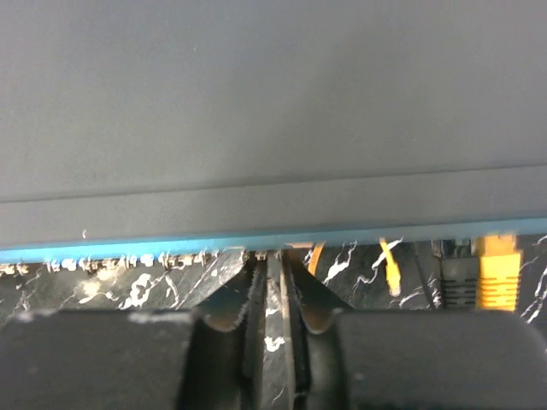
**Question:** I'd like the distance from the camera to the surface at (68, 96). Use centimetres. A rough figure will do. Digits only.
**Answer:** 10

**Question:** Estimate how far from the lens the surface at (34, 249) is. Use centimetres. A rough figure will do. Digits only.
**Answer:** 11

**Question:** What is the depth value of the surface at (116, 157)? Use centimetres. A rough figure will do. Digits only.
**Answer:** 10

